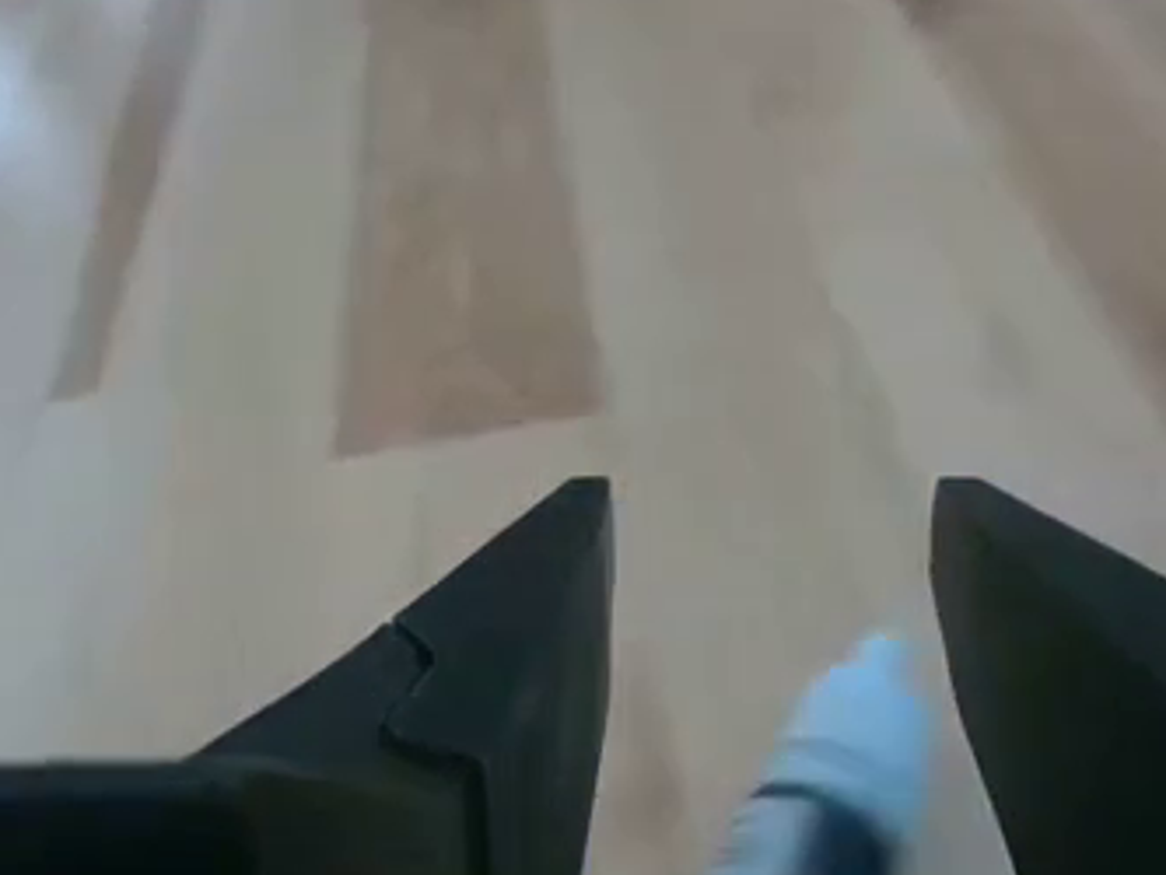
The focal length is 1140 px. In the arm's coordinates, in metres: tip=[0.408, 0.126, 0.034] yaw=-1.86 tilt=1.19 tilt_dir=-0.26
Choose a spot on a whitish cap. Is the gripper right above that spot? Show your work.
Whitish cap: at (845, 719)
Going straight down, the gripper lands at: (769, 717)
Error right in the picture ≈ 0.009 m
Error up in the picture ≈ -0.002 m
Picture right, in the arm's axes = (cos(yaw), sin(yaw)) = (cos(-1.86), sin(-1.86)) = (-0.285, -0.958)
Picture up, in the arm's axes = (-sin(yaw), cos(yaw)) = (0.958, -0.285)
Move = error right · picture right + error up · picture up = 0.009 · (-0.285, -0.958) + (-0.002) · (0.958, -0.285) = (-0.004, -0.008) m
Target = tip + move = (0.408, 0.126) + (-0.004, -0.008) = (0.404, 0.118) m
Length of the move = √((-0.004)² + (-0.008)²) = 0.009 m
Lined up (within 0.02 m)? 0.009 < 0.02, so yes
